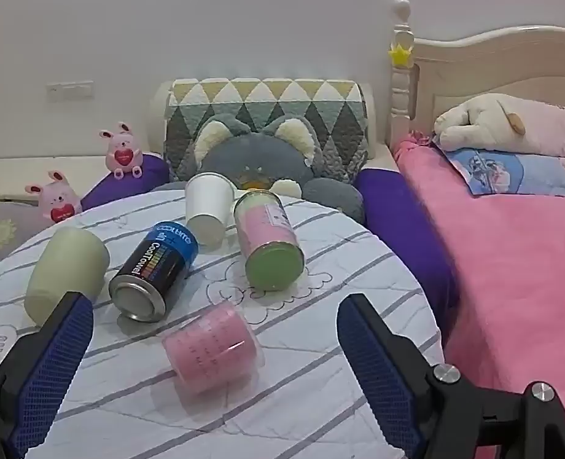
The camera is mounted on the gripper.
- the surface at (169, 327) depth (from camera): 36.5 centimetres.
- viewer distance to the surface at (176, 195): 61.7 centimetres.
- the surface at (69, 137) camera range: 142.8 centimetres.
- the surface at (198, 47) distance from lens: 121.1 centimetres.
